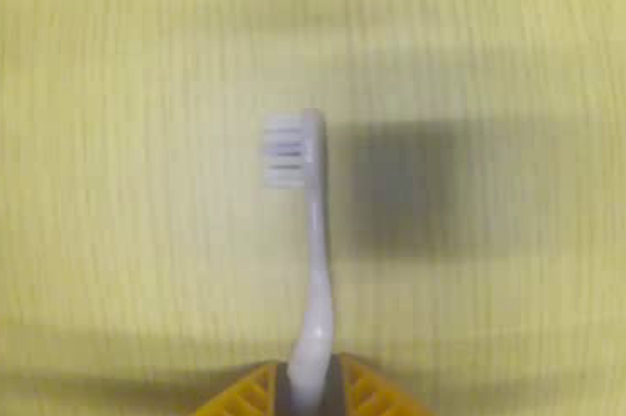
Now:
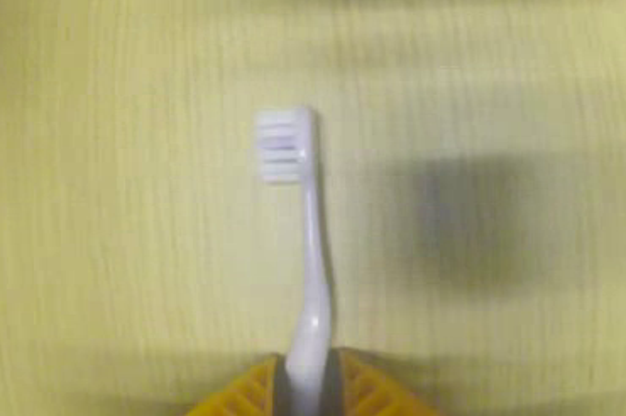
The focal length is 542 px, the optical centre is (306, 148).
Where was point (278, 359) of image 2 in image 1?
[279, 364]
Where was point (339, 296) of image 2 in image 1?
[339, 299]
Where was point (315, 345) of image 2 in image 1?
[317, 352]
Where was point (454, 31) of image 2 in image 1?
[465, 31]
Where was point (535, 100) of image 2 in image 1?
[541, 104]
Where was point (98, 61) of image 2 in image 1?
[89, 48]
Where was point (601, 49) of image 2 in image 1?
[606, 56]
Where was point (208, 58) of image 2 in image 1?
[210, 49]
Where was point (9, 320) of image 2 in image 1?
out of view
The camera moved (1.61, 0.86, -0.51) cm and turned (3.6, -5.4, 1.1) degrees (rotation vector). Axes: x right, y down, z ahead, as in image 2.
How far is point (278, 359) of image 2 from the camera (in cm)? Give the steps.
In image 1: (279, 364)
Lens distortion: too large to triangulate
Depth ≈ 14.2 cm
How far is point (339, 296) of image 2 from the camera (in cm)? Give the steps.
In image 1: (339, 299)
Lens distortion: too large to triangulate
Depth ≈ 14.6 cm
